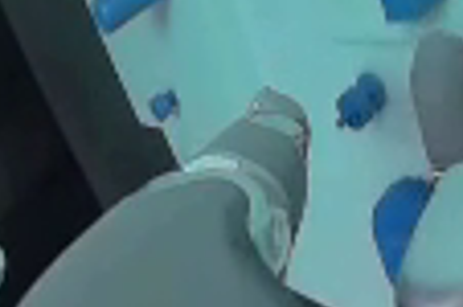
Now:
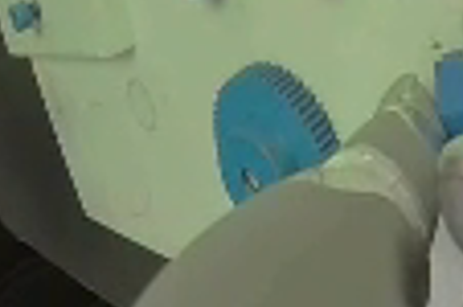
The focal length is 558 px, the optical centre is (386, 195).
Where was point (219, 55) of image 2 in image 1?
[376, 171]
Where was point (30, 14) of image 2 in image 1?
[168, 104]
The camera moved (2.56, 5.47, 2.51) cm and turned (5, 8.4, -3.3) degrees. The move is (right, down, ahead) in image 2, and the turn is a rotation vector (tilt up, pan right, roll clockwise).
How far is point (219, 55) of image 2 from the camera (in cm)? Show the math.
Same point in image 1: (376, 171)
Lens distortion: too large to triangulate
Depth by eye ≈ 20.9 cm
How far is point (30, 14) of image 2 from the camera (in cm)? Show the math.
Same point in image 1: (168, 104)
Lens distortion: too large to triangulate
Depth by eye ≈ 25.2 cm
